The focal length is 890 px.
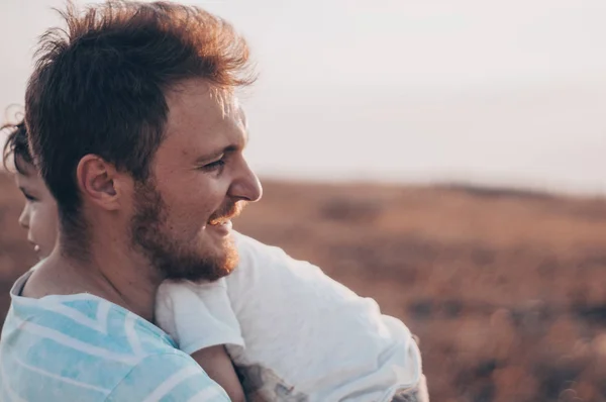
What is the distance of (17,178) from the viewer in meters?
3.01

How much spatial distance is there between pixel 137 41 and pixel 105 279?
2.12 feet

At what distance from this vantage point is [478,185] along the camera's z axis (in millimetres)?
18328

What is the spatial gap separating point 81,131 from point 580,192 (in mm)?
15565

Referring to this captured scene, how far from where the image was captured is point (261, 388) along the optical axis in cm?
242

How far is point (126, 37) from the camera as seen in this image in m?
2.34

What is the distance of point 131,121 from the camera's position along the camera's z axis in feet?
7.41

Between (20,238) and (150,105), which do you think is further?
(20,238)

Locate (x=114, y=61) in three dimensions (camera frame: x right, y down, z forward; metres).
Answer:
(-0.49, -0.36, 2.29)

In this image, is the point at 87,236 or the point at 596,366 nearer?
the point at 87,236

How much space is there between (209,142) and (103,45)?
39 centimetres

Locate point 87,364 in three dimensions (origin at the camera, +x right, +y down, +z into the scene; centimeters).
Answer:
(-49, 37, 203)

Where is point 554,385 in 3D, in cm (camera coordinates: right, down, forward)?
(171, 125, 600)

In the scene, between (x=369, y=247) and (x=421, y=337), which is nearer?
(x=421, y=337)

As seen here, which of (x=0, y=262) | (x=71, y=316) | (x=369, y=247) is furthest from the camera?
(x=369, y=247)

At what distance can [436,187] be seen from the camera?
1831 cm

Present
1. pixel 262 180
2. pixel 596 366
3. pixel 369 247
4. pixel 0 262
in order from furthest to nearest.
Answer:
pixel 262 180 → pixel 369 247 → pixel 0 262 → pixel 596 366

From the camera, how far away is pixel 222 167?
2.37 metres

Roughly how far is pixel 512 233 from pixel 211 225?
1091 centimetres

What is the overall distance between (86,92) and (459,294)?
22.3ft

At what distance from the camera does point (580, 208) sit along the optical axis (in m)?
15.7

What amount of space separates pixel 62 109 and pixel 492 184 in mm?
16425

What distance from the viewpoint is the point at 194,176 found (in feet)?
7.58
